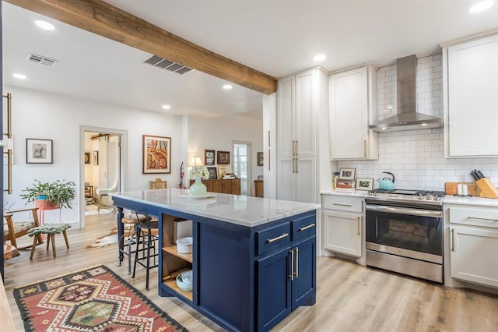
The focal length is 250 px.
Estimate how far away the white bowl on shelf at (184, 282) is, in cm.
227.1
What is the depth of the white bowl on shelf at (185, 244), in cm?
228.5
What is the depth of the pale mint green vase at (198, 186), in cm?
272.9
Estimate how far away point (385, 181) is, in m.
3.240
